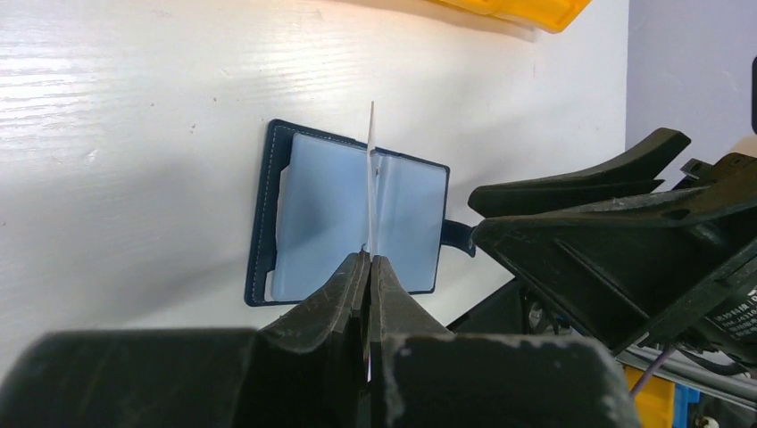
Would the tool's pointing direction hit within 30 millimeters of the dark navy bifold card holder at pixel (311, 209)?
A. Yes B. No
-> B
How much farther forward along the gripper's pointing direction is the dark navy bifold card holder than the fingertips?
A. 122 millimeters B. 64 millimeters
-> B
